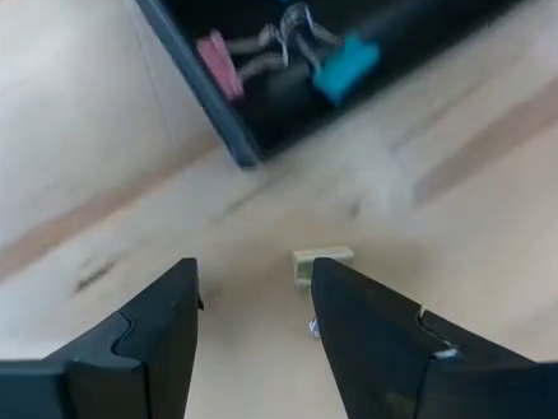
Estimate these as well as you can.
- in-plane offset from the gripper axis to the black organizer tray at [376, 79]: 2.9 cm to the right and 5.0 cm up
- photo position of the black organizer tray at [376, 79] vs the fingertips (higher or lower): higher
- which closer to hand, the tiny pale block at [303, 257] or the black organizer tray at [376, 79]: tiny pale block
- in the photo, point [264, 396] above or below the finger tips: below
